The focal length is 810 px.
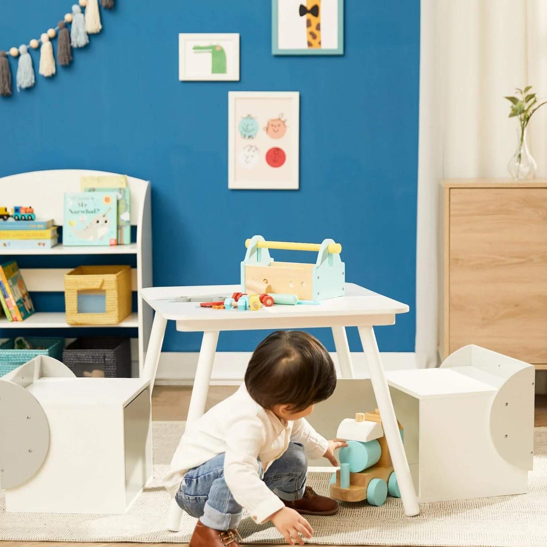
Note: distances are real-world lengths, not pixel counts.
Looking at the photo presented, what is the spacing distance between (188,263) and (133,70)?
2.71ft

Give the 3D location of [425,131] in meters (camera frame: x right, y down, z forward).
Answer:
(0.62, -0.58, 3.27)

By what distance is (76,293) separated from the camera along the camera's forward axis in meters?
3.08

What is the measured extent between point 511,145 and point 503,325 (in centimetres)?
80

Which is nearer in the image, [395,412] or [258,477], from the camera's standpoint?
[258,477]

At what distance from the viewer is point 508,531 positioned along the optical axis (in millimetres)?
1852

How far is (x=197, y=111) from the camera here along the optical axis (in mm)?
3315

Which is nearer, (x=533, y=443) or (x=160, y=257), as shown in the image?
(x=533, y=443)

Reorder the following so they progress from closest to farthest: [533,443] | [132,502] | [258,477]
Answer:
[258,477]
[132,502]
[533,443]

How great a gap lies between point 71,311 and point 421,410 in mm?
1586

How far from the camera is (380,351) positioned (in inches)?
135

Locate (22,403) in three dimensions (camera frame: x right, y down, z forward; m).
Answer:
(-0.59, 0.31, 1.89)

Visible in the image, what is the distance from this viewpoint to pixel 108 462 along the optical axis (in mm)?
1914

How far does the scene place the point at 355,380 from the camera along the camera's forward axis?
2.27 meters

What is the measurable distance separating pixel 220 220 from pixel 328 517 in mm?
1683

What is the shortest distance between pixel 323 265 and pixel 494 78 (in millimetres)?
1675

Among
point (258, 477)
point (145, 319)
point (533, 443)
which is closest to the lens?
point (258, 477)

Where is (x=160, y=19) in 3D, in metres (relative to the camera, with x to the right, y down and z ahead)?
(-0.46, -1.03, 3.27)

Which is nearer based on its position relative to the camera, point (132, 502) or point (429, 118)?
point (132, 502)

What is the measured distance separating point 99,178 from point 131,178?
0.43ft

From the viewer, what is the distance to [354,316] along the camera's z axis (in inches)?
74.5

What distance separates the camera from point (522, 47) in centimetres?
326

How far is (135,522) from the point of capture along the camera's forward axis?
74.9 inches
